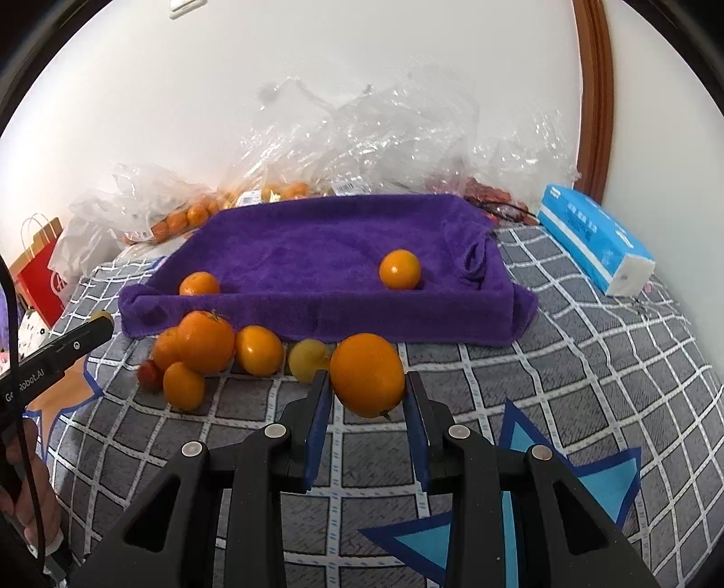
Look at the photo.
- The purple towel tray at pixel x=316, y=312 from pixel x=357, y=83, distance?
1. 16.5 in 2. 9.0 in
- 1
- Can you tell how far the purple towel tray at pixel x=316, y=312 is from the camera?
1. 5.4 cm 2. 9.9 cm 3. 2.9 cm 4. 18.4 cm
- 4
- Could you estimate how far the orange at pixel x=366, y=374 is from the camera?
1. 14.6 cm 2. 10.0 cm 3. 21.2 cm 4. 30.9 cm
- 2
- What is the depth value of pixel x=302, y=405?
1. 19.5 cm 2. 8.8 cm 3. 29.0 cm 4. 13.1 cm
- 2
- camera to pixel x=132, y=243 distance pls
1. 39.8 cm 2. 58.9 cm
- 1
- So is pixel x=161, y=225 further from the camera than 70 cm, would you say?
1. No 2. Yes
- 1
